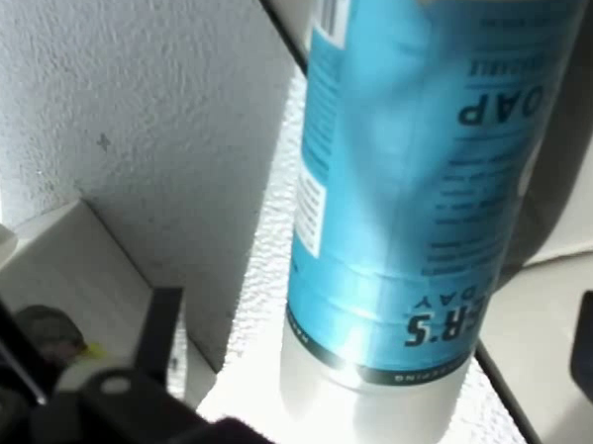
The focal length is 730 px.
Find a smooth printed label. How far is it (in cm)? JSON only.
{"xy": [434, 75], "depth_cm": 15.3}
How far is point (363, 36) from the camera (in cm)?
15.7
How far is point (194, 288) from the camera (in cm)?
32.3
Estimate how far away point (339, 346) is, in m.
0.210
